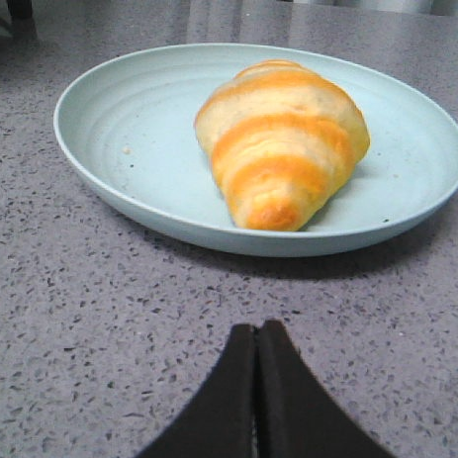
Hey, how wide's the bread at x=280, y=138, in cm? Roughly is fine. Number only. 7
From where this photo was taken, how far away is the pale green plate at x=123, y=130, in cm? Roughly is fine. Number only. 27
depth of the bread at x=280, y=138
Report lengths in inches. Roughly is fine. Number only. 8
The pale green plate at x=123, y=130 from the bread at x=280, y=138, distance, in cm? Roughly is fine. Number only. 11
